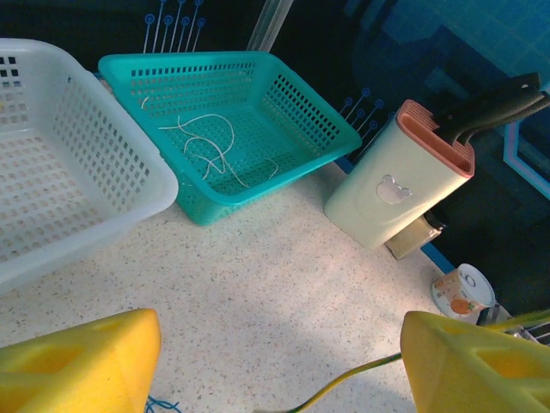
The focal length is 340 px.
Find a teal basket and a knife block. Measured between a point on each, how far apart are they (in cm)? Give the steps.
Teal basket: at (289, 132), depth ≈ 65.7 cm
Knife block: at (409, 169), depth ≈ 46.0 cm
Offset across the image ≈ 18.3 cm
Depth offset = 65.7 - 46.0 = 19.7 cm
Straight-line distance = sqrt(offset across the image^2 + depth offset^2) = sqrt(18.3^2 + 19.7^2) = 26.9 cm
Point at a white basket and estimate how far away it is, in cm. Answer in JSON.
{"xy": [84, 175], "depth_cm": 40.2}
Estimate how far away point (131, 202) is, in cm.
37.3
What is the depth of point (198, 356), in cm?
34.6
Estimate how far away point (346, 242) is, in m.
0.560
